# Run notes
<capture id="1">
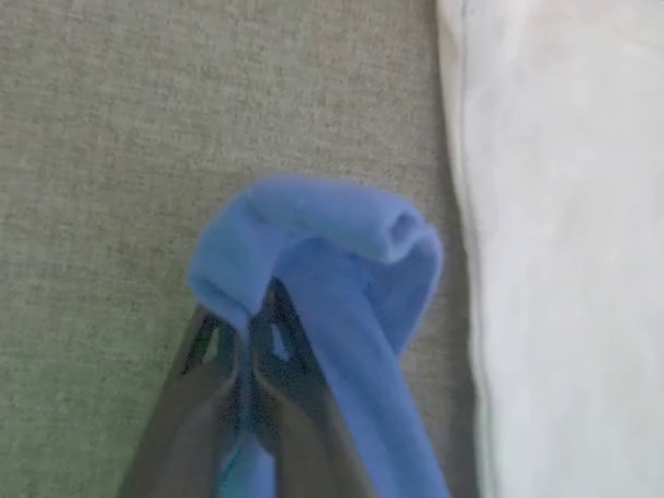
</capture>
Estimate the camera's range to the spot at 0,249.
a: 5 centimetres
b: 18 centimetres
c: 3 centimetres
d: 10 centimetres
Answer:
d: 10 centimetres
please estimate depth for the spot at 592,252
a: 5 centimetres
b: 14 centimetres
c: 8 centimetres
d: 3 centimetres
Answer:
b: 14 centimetres
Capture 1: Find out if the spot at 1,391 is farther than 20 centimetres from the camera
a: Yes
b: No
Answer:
b: No
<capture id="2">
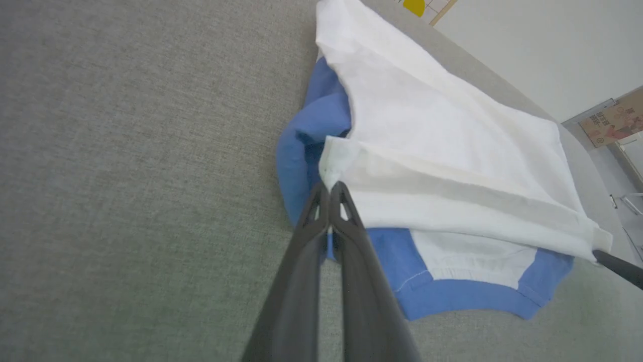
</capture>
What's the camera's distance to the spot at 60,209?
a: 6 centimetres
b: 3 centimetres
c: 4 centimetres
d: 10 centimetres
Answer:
d: 10 centimetres
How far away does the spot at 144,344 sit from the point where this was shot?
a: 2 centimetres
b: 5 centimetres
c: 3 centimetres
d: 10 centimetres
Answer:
d: 10 centimetres
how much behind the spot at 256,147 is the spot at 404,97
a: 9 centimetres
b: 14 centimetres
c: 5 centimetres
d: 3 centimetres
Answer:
c: 5 centimetres
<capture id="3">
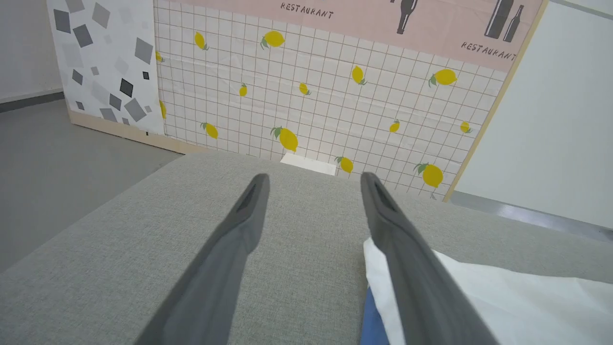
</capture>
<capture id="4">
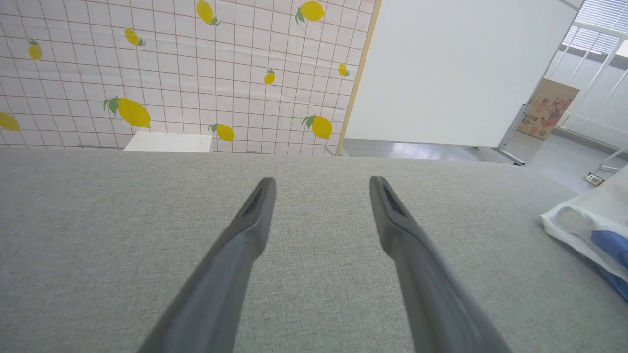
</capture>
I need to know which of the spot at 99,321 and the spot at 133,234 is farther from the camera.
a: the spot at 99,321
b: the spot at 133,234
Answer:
b: the spot at 133,234
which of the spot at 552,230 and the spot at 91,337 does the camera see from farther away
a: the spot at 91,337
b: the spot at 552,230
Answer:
b: the spot at 552,230
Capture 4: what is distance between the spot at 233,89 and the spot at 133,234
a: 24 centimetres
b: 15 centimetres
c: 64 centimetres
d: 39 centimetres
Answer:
c: 64 centimetres
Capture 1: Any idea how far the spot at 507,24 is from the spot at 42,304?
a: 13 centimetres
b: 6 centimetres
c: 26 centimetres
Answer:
a: 13 centimetres
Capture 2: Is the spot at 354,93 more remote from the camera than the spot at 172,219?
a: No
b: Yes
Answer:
b: Yes
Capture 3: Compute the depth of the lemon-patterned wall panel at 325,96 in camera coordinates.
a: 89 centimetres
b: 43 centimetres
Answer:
a: 89 centimetres
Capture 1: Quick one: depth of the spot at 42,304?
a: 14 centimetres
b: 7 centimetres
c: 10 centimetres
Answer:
c: 10 centimetres
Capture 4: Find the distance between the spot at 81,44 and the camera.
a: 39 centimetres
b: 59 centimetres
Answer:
b: 59 centimetres
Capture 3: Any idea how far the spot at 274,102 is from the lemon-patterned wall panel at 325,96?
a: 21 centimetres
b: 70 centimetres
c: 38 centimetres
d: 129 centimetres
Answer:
a: 21 centimetres
